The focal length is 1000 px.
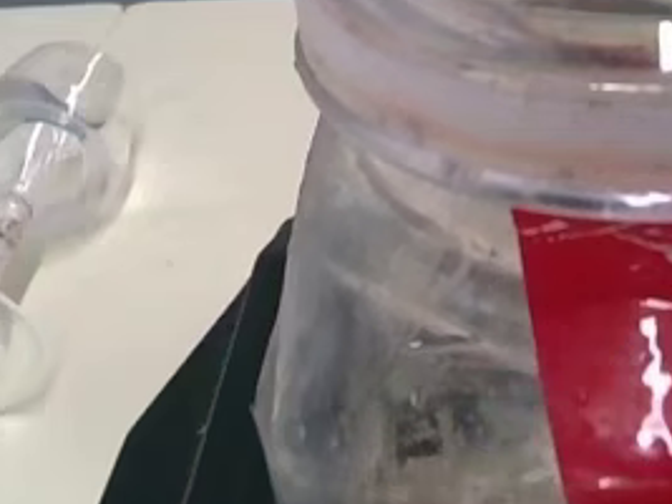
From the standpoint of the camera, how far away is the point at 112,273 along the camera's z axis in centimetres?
43.1

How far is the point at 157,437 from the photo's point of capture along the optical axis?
72 mm

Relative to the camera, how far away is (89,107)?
1.494 feet

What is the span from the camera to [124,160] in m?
0.490

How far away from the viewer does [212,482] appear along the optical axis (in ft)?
0.219

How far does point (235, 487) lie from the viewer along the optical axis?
6.6 centimetres

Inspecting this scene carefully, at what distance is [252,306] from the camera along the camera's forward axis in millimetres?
75
